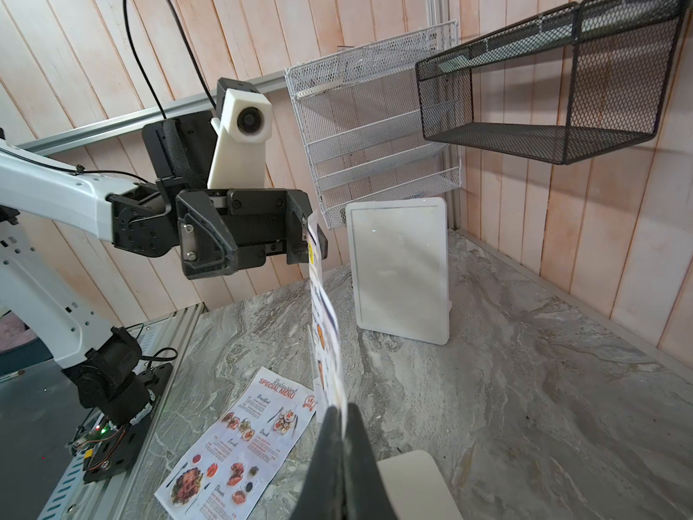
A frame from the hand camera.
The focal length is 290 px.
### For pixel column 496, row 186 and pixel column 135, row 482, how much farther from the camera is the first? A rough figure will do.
22 cm

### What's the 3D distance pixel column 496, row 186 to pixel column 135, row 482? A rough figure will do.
79 cm

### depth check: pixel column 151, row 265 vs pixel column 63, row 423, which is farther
Pixel column 151, row 265

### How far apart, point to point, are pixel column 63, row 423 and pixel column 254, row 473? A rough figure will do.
43 cm

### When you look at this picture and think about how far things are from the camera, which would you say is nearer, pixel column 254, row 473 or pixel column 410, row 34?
Pixel column 254, row 473

